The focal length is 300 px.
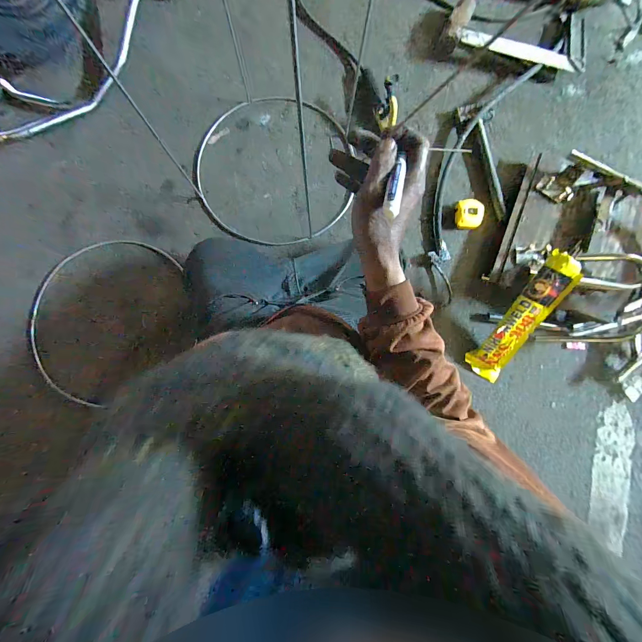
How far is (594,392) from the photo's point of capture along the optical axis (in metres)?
0.748

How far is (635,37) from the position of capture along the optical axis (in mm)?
835

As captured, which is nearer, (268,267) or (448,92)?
(268,267)

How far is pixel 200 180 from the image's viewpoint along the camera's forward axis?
2.569ft

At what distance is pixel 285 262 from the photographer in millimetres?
634

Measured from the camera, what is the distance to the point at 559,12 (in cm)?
81.9

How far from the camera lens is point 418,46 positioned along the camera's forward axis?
0.828 m

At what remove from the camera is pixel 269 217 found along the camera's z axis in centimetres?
79.6

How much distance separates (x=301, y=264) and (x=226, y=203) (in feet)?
1.043

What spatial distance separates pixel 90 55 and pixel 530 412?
4.982 ft

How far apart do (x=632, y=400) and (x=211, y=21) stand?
1.497 m

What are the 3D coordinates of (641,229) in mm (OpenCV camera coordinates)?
(761, -218, 708)

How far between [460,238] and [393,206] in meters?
0.597

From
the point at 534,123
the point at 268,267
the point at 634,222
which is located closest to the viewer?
the point at 268,267

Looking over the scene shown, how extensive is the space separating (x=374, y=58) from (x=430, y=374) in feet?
3.156

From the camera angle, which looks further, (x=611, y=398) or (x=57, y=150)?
(x=57, y=150)

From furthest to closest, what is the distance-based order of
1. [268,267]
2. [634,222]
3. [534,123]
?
[534,123] > [634,222] > [268,267]

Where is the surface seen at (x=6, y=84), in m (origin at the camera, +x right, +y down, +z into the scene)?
(-0.827, -0.620, 0.783)

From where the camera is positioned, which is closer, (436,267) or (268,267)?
(268,267)

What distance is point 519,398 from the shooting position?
75.3 cm

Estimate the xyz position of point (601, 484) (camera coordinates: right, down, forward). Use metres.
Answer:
(0.695, 0.405, 0.737)

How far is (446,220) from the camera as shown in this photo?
2.572 feet

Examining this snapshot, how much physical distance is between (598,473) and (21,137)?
5.484 feet
